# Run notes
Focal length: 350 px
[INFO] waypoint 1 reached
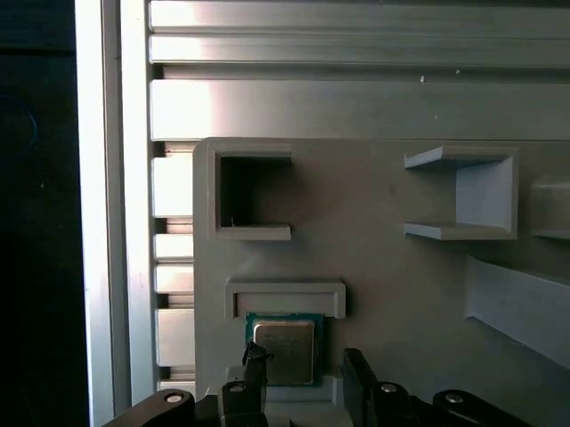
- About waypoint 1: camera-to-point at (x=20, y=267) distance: 101.7 cm
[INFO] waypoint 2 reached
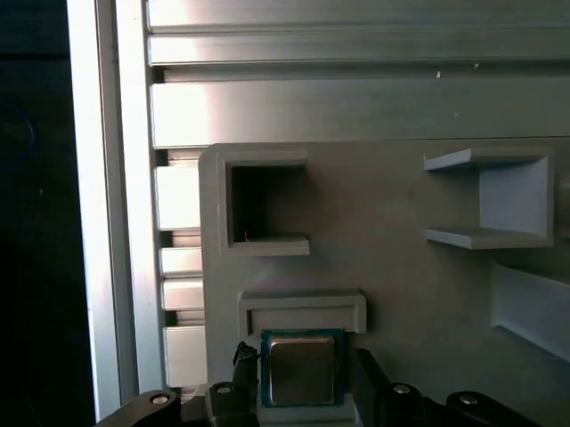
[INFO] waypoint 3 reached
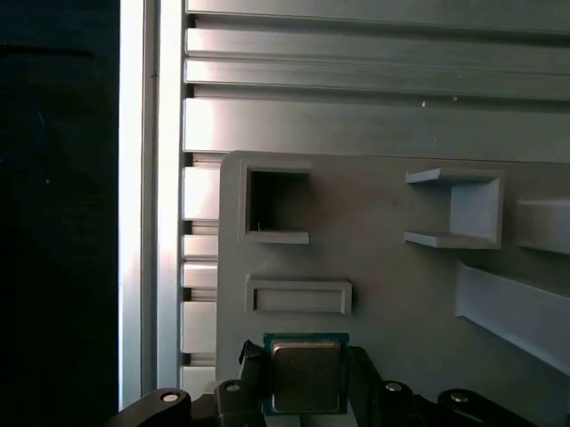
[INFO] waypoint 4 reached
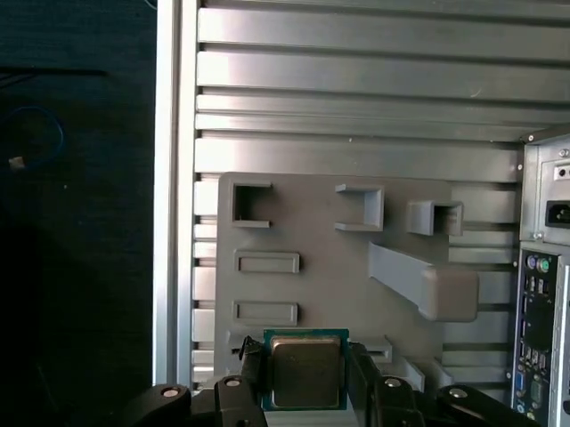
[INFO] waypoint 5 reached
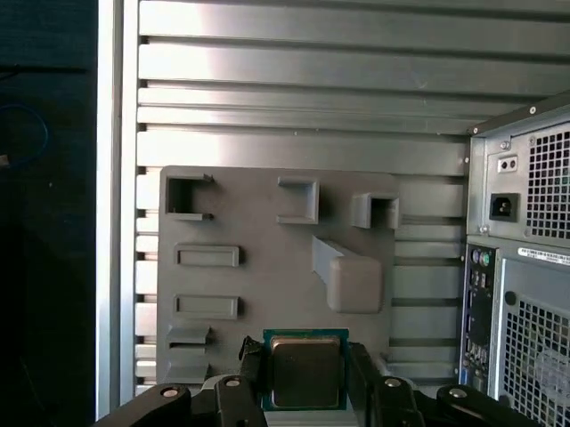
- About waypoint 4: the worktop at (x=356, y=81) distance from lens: 33.0 cm
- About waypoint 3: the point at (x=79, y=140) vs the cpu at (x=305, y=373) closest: The cpu at (x=305, y=373)
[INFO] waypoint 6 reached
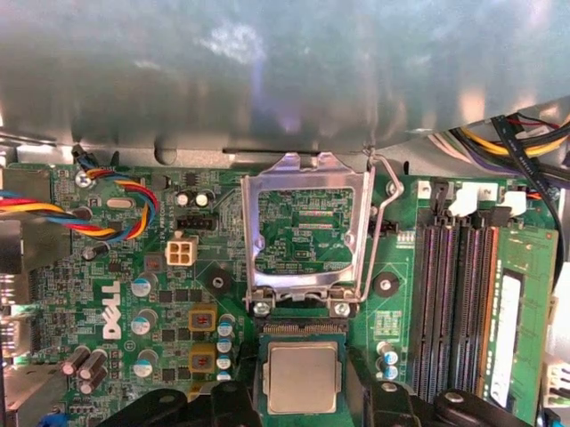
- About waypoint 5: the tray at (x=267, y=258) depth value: 32.5 cm
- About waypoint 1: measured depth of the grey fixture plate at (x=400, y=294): 18.3 cm
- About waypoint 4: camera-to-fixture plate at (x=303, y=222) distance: 32.5 cm
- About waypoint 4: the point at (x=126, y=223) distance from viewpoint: 115.7 cm
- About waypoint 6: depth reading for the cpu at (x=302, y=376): 14.8 cm
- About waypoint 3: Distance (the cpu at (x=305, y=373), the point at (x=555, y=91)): 22.2 cm
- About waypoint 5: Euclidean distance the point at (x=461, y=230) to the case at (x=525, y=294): 9.7 cm
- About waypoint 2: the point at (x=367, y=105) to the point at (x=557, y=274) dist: 12.7 cm
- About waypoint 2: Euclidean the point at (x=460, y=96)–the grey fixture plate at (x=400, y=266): 8.9 cm
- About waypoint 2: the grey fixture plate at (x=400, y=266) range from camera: 17.1 cm
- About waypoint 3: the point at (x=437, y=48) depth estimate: 20.9 cm
